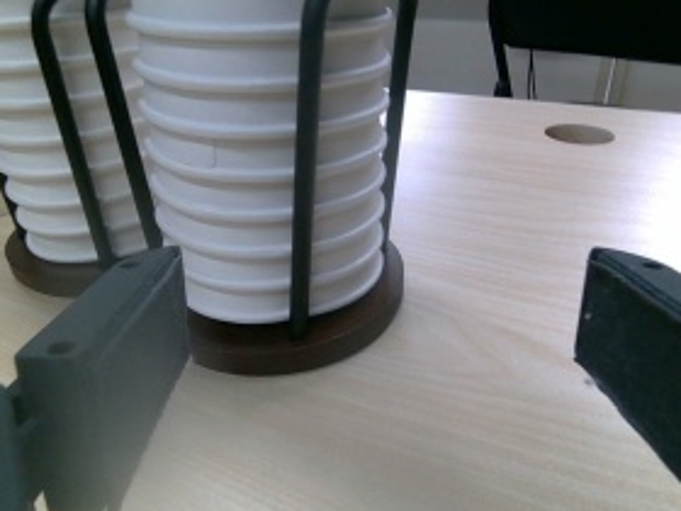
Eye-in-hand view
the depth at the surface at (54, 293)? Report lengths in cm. 23.5 centimetres
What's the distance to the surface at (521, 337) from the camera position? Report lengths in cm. 20.3 centimetres
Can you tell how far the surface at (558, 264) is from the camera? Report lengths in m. 0.246 metres
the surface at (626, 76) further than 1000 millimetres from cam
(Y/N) Y
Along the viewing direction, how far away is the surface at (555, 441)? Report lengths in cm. 16.1 centimetres
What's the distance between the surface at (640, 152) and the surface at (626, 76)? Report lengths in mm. 1173 millimetres
